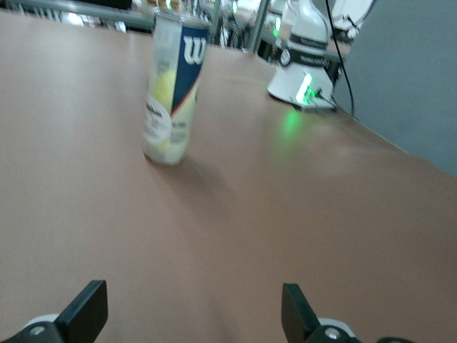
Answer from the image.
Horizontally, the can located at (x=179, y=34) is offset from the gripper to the left.
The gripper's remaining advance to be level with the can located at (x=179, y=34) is 224 millimeters.
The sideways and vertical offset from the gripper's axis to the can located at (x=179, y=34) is 33 millimeters left and 234 millimeters up.
